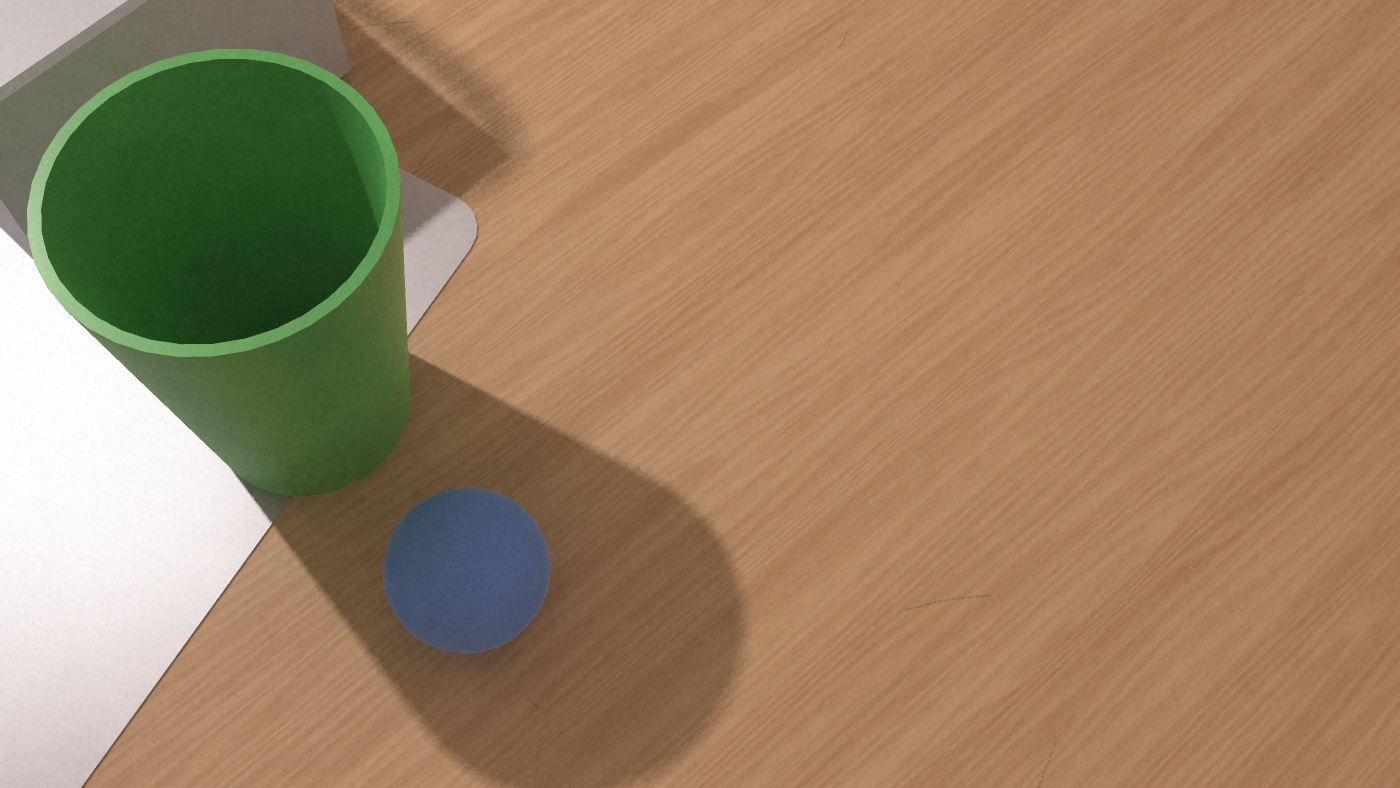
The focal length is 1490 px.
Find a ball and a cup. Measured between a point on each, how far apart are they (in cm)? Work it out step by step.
Ball: at (466, 570), depth ≈ 36.6 cm
Cup: at (237, 251), depth ≈ 40.2 cm
Offset in the image plane ≈ 10.6 cm
Depth offset = 40.2 − 36.6 = 3.6 cm
Straight-line distance = √(offset in the image plane² + depth offset²) = √(10.6² + 3.6²) = 11.2 cm
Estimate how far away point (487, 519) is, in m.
0.373
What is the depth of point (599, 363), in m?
0.439
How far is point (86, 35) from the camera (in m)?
0.384
